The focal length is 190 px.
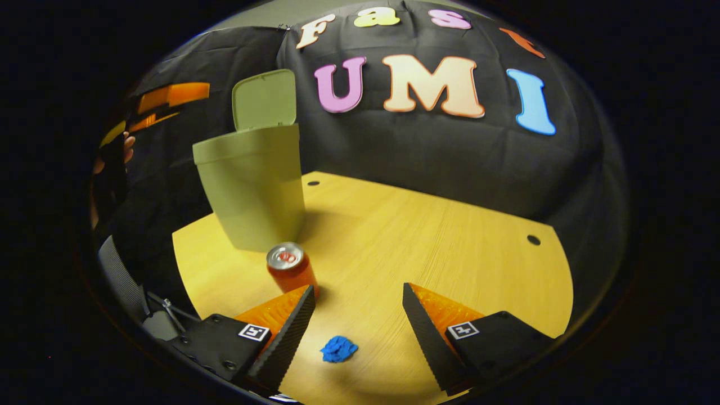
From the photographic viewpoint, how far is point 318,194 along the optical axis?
63.7 centimetres

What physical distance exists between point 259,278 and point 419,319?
301mm

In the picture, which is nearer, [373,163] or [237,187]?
[237,187]

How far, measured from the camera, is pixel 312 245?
1.269 ft

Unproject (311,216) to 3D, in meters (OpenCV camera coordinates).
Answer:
(-0.126, -0.013, 0.504)

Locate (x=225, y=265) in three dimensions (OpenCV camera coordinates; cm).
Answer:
(-28.4, 11.1, 31.3)

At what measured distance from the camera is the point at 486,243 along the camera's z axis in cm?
37.3

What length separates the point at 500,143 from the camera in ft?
1.34

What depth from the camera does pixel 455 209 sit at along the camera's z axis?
53.5cm

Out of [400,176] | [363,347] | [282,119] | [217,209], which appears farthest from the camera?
[400,176]

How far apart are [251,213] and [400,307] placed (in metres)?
0.31

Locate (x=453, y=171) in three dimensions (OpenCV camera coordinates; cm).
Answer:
(33.3, -19.1, 56.1)

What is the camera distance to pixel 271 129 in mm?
228

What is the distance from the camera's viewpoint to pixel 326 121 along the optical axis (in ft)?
2.42

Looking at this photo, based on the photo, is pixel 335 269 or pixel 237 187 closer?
pixel 237 187

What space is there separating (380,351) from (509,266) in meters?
0.34

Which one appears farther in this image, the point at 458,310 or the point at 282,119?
the point at 282,119

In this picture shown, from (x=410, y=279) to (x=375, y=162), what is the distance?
57.3cm

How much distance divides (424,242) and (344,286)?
0.21 m

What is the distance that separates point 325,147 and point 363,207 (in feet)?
1.57

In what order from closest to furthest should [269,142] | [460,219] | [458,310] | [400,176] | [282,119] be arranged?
1. [458,310]
2. [269,142]
3. [282,119]
4. [460,219]
5. [400,176]

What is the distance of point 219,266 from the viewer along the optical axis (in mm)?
307

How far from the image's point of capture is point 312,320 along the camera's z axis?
0.743ft
